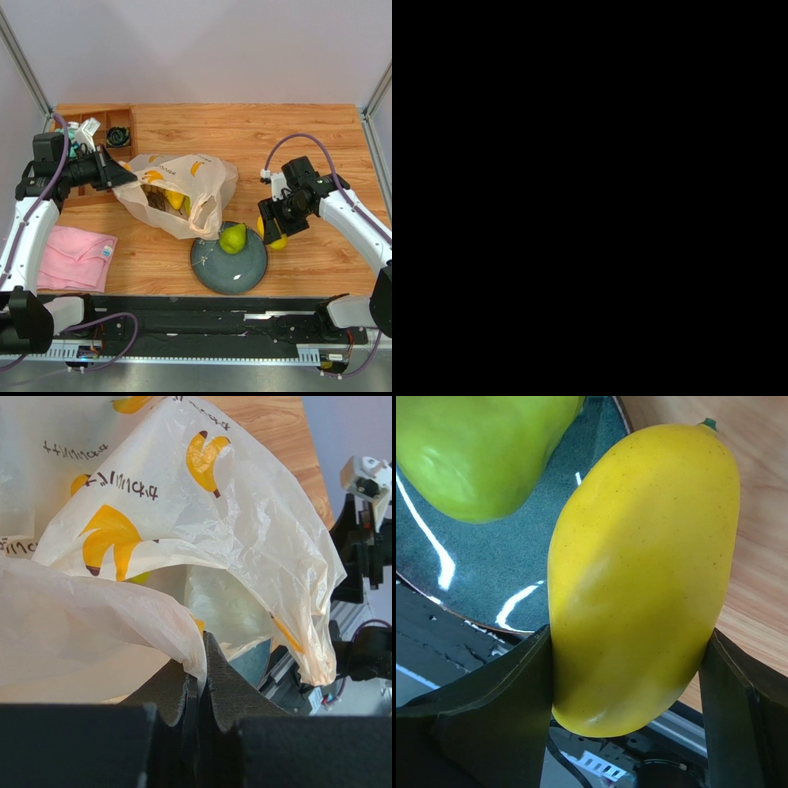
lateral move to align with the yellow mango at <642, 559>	Right by 6 mm.
